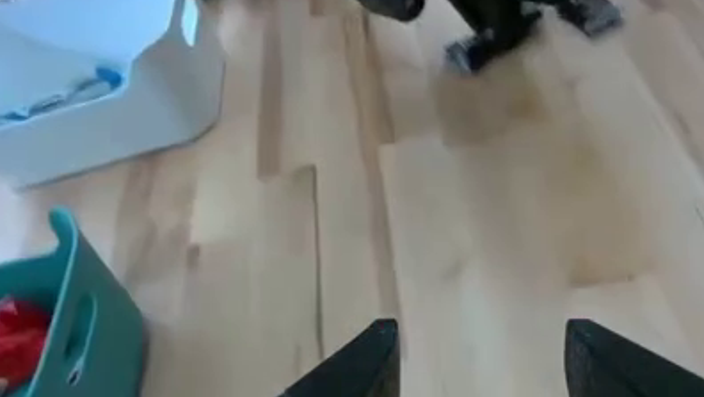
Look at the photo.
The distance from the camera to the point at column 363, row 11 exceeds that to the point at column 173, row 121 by 6.8 cm.
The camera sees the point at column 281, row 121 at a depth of 44.0 cm.
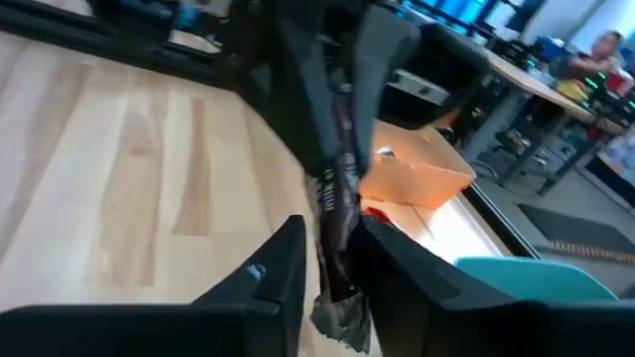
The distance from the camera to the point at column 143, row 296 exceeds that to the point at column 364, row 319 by 12.5 cm.
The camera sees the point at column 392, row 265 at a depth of 8.1 cm.
